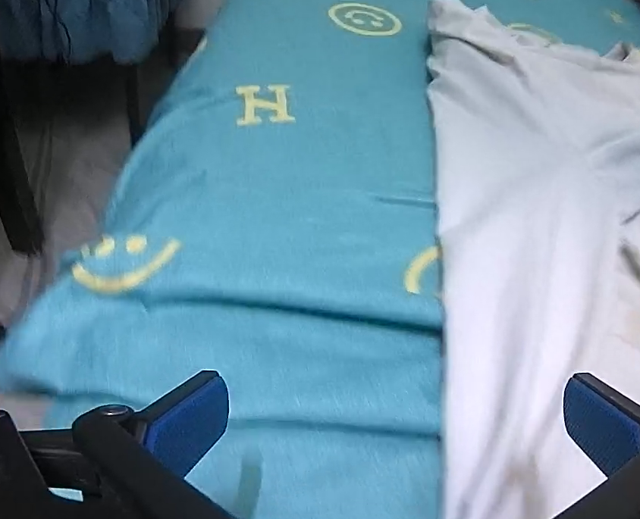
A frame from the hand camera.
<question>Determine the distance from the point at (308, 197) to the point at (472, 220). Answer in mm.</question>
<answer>My estimate is 98 mm.</answer>
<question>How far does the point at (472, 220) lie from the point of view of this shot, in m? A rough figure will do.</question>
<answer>Roughly 0.32 m.</answer>
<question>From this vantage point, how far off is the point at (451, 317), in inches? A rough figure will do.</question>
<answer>That's 11 in.</answer>
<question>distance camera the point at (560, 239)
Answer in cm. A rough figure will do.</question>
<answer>About 30 cm.</answer>
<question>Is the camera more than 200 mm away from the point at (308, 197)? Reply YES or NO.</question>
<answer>YES</answer>
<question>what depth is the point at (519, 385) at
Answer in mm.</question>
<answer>Roughly 242 mm from the viewpoint.</answer>
